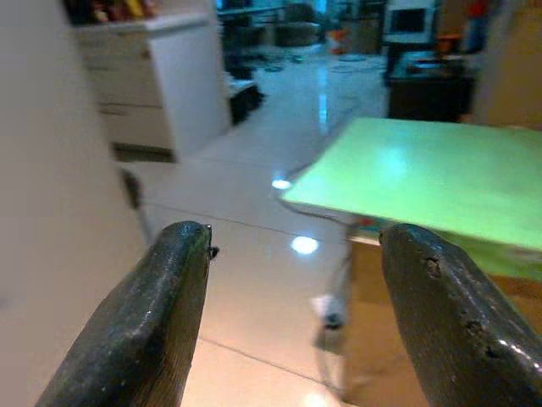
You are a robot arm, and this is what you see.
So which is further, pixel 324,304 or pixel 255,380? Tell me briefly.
From the camera's viewpoint, the farther of pixel 324,304 and pixel 255,380 is pixel 324,304.
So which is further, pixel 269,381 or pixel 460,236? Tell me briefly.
From the camera's viewpoint, the farther of pixel 269,381 and pixel 460,236 is pixel 269,381.
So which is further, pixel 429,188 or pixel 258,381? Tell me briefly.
From the camera's viewpoint, the farther of pixel 429,188 and pixel 258,381 is pixel 258,381.
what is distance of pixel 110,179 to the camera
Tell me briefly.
Seen from the camera, pixel 110,179 lies at a depth of 0.830 meters.
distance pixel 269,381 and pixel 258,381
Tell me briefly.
The real-world distance between pixel 269,381 and pixel 258,381 is approximately 0.026 meters.
